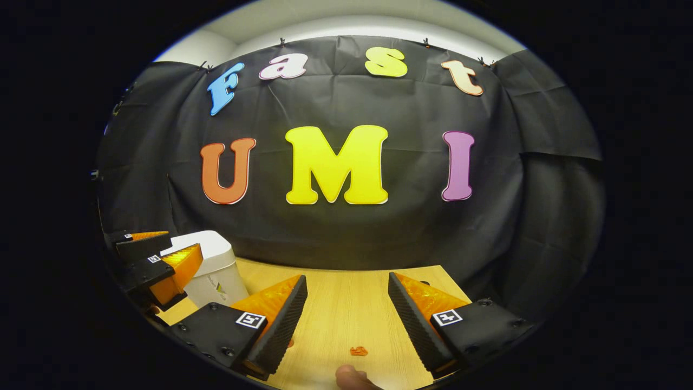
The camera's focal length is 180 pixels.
Q1. I want to know how far the point at 293,241 is from the camera.
A1. 65.7 cm

Q2. I want to know how far the point at 226,178 is from the camera.
A2. 61.6 cm

Q3. I want to know how far the point at 479,239 is from the camera.
A3. 61.1 cm

Q4. I want to know how far the point at 355,138 is from the camera.
A4. 57.1 cm

